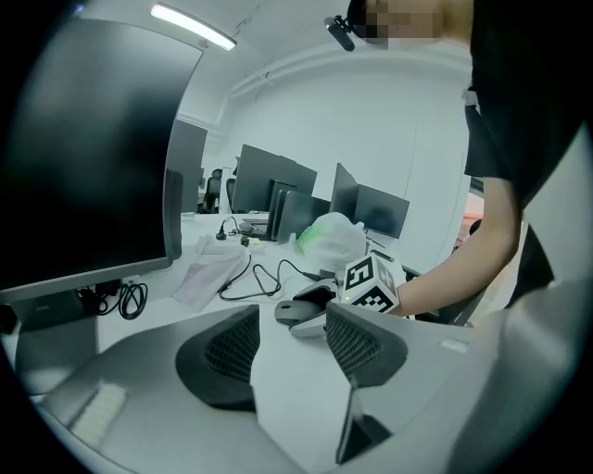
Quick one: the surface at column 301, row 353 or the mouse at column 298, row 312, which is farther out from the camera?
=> The mouse at column 298, row 312.
